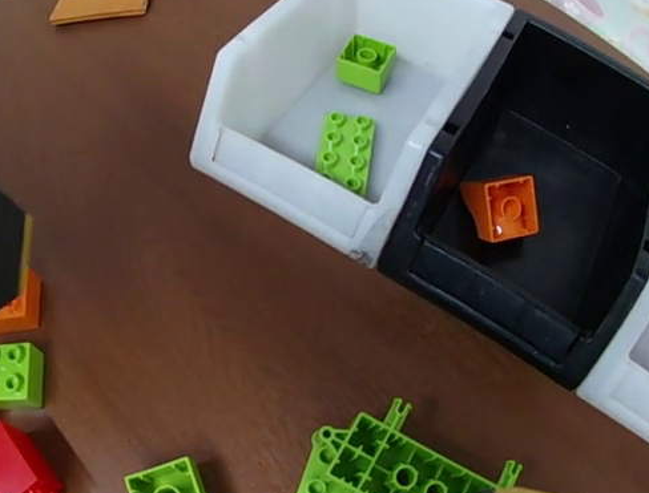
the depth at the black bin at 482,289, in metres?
0.256 m

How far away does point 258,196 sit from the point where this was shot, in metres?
0.291 m

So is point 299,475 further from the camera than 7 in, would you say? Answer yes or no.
yes

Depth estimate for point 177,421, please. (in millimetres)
261 mm

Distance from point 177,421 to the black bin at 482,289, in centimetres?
16.2 cm

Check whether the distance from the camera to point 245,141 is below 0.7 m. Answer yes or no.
yes

